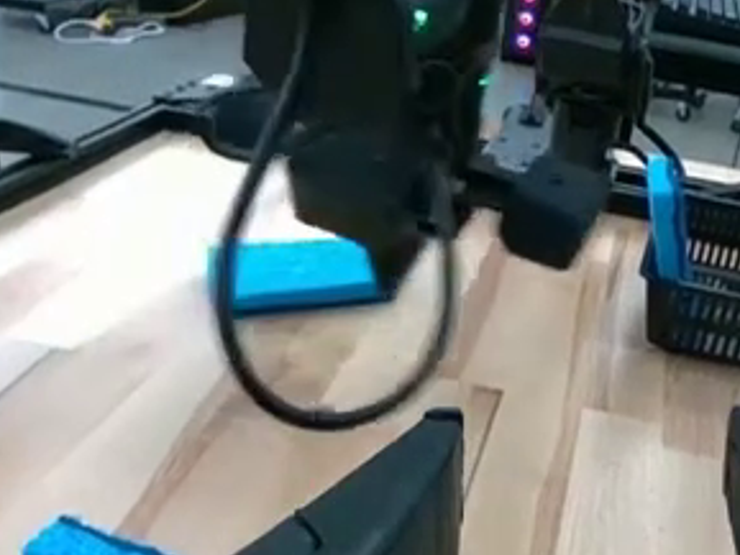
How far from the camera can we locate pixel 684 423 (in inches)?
16.68

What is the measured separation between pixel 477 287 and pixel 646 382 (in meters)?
0.135

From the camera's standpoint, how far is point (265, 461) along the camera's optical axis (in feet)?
1.291

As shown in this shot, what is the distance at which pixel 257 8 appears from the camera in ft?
0.929

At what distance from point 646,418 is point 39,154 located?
47.2 cm

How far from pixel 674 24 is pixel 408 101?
88.2cm

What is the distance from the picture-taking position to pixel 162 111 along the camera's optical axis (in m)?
0.768

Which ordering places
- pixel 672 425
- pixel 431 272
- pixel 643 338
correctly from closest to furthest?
1. pixel 672 425
2. pixel 643 338
3. pixel 431 272

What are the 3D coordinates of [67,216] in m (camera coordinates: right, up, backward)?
(-0.200, 0.041, -0.612)

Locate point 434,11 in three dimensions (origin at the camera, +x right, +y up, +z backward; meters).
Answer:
(0.022, 0.089, -0.282)

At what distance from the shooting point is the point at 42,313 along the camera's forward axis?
19.71 inches

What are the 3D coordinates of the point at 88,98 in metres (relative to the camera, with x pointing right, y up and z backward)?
(-1.061, 0.692, -3.482)

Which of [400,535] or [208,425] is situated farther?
[208,425]

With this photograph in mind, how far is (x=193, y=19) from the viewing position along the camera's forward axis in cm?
462.6

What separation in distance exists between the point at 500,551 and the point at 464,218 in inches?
6.05

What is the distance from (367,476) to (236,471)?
0.315m

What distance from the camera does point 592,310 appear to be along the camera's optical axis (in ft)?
1.732

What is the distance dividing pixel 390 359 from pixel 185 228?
20.5 cm

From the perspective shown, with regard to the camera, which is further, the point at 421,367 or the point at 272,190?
the point at 272,190

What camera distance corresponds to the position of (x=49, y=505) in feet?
1.208

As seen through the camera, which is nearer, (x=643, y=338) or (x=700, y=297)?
(x=700, y=297)

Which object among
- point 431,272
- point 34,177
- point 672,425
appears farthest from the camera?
point 34,177

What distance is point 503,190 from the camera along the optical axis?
37.8cm
